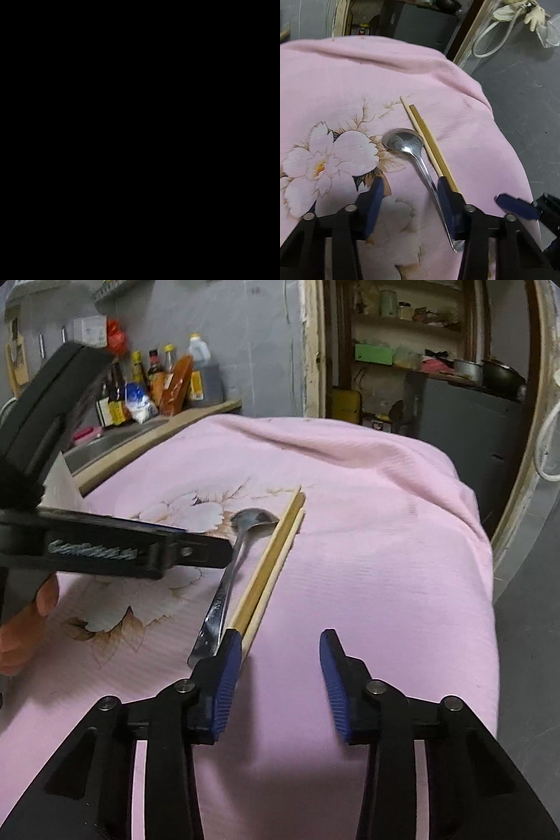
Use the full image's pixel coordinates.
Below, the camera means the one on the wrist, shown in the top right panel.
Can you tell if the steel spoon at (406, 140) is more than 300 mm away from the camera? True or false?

False.

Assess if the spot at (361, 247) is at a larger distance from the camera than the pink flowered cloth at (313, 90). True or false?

False.

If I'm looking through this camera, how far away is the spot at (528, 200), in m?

0.164 m.

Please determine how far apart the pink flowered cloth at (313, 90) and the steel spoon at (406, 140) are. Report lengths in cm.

14.2 cm.

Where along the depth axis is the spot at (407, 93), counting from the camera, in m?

0.206 m.

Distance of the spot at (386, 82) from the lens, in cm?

20.2 cm.

